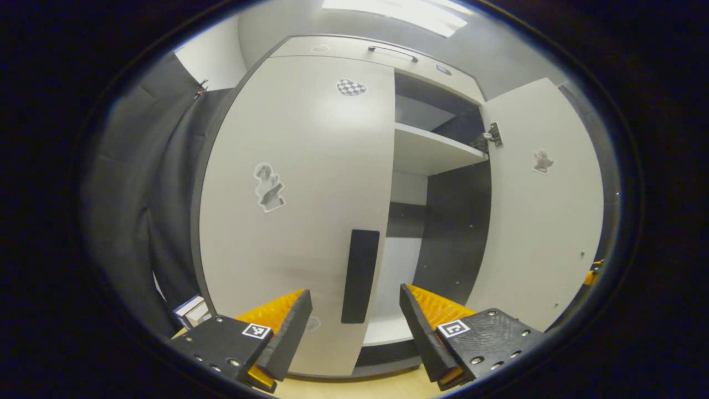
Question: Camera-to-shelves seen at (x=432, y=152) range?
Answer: 0.348 m

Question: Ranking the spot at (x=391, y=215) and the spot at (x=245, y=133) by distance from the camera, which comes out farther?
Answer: the spot at (x=391, y=215)

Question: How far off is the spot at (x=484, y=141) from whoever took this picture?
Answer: 0.293 m

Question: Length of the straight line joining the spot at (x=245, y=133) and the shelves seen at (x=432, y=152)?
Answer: 0.357 m

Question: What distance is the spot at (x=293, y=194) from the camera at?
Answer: 0.206 m

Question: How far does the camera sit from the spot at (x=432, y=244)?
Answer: 0.484 m

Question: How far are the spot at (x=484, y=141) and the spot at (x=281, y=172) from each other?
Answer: 0.407 m

